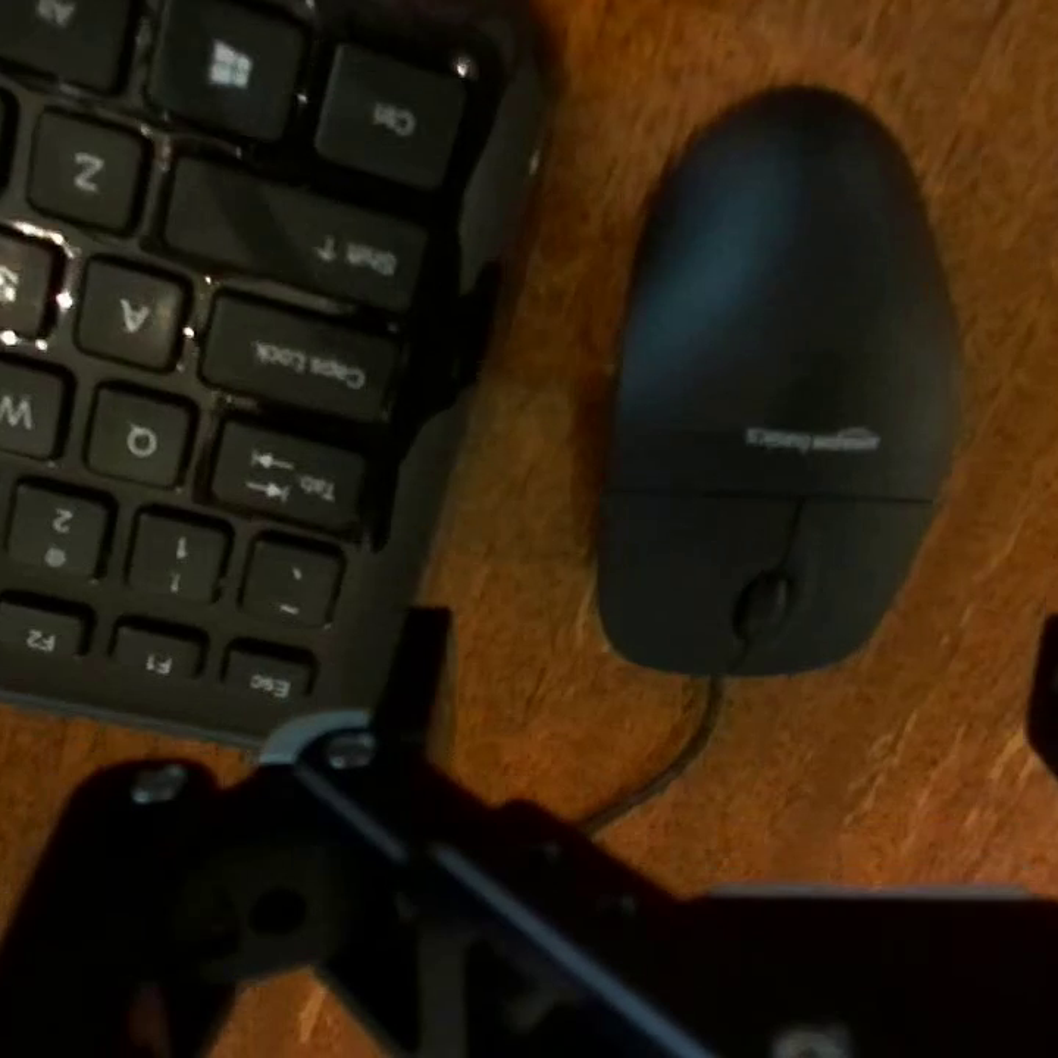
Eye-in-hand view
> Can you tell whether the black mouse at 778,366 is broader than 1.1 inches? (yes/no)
Yes
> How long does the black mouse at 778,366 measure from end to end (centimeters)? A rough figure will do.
I'd guess 10 centimeters.
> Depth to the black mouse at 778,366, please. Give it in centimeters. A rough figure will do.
It's about 17 centimeters away.
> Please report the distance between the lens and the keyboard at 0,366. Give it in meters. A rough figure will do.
I'd say 0.16 meters.
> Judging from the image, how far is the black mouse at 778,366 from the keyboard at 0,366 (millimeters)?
Around 119 millimeters, point to point.
